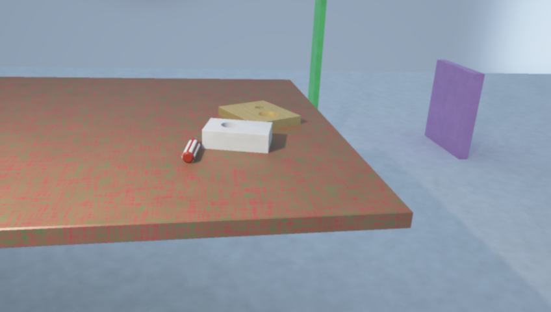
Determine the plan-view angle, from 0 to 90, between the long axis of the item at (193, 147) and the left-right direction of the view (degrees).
90°
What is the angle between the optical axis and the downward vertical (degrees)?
69°
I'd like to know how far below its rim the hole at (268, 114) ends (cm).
0.7 centimetres
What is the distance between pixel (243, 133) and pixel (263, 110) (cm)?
22.9 centimetres
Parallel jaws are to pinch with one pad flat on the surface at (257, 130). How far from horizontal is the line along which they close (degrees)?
90°
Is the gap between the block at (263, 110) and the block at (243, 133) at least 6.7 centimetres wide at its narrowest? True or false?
False
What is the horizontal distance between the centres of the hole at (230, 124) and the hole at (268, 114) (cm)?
16.5 centimetres
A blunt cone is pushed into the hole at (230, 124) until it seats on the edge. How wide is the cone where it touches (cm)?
3.8 centimetres
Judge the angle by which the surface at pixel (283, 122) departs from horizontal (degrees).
89°
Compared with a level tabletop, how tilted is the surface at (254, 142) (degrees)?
90°
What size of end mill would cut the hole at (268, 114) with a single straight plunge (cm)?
4.5 centimetres
